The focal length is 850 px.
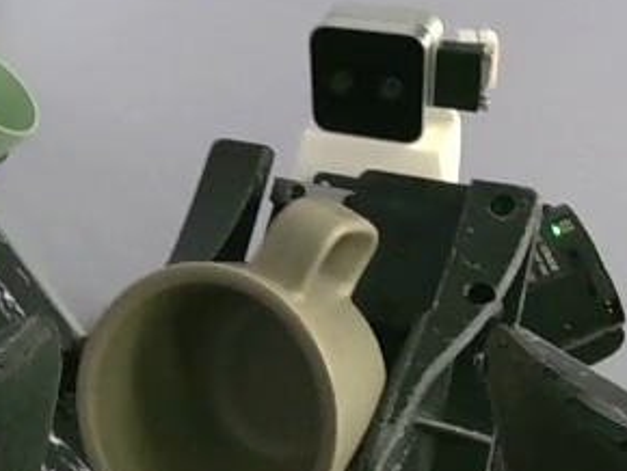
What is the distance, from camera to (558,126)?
756mm

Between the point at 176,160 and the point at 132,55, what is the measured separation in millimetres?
113

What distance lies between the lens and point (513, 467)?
137 mm

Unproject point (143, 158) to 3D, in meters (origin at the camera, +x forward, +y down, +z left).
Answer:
(0.850, -0.078, 0.172)

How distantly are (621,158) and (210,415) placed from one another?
62.4cm

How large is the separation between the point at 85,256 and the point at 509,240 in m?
0.703

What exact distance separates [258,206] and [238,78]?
0.554m

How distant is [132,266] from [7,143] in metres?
0.298

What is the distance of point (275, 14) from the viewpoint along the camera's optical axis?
794 mm

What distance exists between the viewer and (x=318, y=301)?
0.625 feet

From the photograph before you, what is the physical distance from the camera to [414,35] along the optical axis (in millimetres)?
278

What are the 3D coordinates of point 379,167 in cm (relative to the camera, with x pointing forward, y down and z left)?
(30.0, -2.4, -2.3)

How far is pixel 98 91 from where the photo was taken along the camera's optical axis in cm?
84.6

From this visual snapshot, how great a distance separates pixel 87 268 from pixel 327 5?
1.213 ft

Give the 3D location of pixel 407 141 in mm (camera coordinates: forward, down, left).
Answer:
(299, -33, -33)

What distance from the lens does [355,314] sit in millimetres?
206

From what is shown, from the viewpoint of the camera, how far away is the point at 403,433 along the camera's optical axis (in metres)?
0.196

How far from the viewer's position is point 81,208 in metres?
0.875
